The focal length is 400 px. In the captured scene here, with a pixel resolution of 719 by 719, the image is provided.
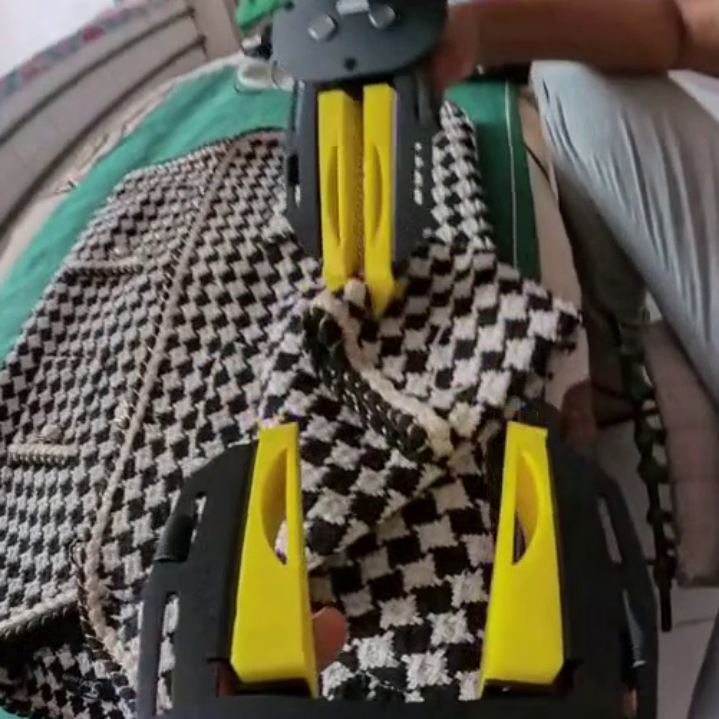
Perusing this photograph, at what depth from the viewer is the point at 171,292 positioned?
434 mm

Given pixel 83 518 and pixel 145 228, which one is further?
pixel 145 228

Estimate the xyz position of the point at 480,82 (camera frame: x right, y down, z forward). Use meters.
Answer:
(0.201, -0.516, 0.639)

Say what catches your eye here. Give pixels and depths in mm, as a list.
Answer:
- houndstooth jacket (142,365): 411 mm

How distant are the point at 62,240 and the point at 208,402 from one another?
0.59 m

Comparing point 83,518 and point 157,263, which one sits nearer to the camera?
point 83,518

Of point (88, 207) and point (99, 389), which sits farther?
point (88, 207)

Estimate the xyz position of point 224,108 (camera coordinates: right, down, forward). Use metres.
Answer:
(-0.311, -0.576, 0.820)

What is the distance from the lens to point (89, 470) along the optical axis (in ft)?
1.12

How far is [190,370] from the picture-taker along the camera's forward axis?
37.8cm

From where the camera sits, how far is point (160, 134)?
2.704 ft

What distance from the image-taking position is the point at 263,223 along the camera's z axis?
47.3cm

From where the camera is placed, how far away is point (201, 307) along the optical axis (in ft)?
1.37

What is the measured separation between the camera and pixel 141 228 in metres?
0.55

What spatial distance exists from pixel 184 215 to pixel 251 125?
29.4 centimetres

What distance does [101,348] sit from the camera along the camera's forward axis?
448 millimetres

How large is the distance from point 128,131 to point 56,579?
1106 millimetres

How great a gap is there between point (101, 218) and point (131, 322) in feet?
0.85
